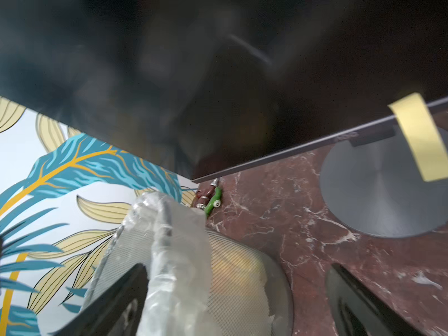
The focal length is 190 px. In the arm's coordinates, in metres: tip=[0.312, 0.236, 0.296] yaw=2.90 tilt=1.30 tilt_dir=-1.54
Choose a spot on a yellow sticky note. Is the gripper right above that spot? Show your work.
Yellow sticky note: at (411, 110)
Going straight down, the gripper lands at: (384, 319)
Gap right in the image ≈ 0.116 m
Gap up in the image ≈ 0.117 m
Image right, in the arm's axes = (cos(yaw), sin(yaw)) = (cos(2.90), sin(2.90)) = (-0.971, 0.239)
Image up, in the arm's axes = (-sin(yaw), cos(yaw)) = (-0.239, -0.971)
Move = gap right * image right + gap up * image up = 0.116 * (-0.971, 0.239) + 0.117 * (-0.239, -0.971) = (-0.141, -0.086) m
Goal = tip + move = (0.312, 0.236) + (-0.141, -0.086) = (0.171, 0.150) m
Distance to move = sqrt((-0.141)^2 + (-0.086)^2) = 0.165 m
Lined up (within 0.02 m)? 0.165 >= 0.02, so no
